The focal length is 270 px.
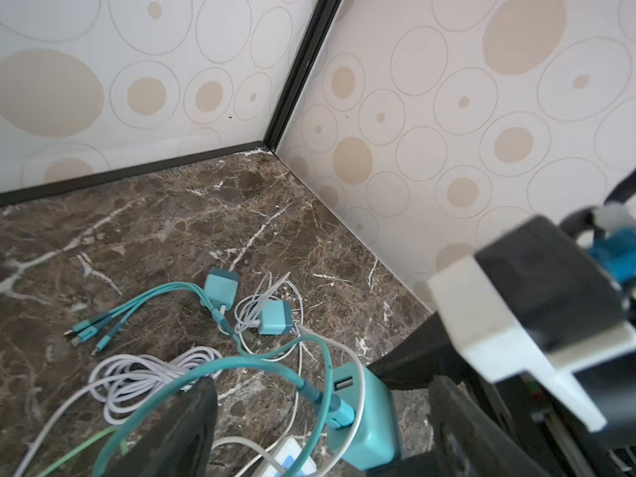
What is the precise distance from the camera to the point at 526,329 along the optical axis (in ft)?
0.253

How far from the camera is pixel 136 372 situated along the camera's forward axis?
273mm

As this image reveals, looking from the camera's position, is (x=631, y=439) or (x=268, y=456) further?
(x=268, y=456)

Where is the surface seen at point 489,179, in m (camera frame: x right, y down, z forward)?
(0.330, -0.106, 0.505)

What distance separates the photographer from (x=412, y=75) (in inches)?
20.12

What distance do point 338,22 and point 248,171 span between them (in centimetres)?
34.2

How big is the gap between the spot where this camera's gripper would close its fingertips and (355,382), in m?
0.060

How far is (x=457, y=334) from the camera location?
0.086 metres

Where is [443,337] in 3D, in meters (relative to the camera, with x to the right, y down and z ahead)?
(0.075, 0.055, 0.157)

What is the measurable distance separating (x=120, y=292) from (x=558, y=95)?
682 millimetres

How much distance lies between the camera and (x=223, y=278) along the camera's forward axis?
0.371m

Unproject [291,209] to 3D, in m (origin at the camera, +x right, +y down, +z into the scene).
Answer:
(-0.056, -0.057, 0.570)

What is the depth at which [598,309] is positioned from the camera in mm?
72

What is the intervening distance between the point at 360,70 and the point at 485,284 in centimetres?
58.3

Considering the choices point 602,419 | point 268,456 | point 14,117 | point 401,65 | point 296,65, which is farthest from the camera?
point 296,65

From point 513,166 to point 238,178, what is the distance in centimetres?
52.4

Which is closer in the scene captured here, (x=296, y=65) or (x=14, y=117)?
(x=14, y=117)

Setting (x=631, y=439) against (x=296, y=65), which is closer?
(x=631, y=439)

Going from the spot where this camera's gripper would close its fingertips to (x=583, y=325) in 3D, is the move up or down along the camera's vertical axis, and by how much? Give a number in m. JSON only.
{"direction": "up", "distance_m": 0.027}

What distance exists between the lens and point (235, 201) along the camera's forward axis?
1.661ft

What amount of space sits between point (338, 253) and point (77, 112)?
1.491ft

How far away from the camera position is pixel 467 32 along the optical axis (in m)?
0.445

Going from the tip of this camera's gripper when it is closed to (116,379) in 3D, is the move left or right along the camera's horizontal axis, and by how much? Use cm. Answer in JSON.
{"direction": "left", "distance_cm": 19.8}

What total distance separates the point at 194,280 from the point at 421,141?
48.6 centimetres

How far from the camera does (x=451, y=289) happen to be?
9.6cm

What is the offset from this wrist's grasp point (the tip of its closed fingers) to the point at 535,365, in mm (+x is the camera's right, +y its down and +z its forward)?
(67, -12, -12)

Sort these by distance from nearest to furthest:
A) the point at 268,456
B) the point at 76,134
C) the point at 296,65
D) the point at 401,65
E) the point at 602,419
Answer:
the point at 602,419 → the point at 268,456 → the point at 76,134 → the point at 401,65 → the point at 296,65
